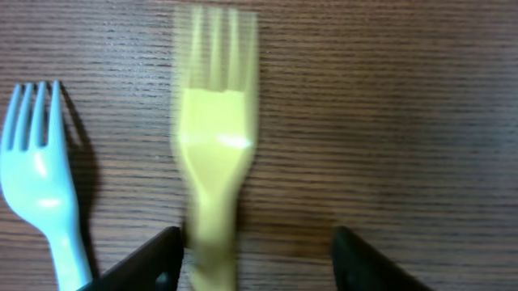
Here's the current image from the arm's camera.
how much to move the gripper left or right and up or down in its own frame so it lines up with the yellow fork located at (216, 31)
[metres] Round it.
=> 0.01 m to the left and 0.07 m up
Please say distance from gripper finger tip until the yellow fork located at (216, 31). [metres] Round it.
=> ~0.07 m
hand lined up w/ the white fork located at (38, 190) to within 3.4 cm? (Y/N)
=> N
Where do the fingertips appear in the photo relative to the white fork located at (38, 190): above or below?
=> below
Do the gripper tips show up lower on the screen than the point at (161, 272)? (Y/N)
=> N
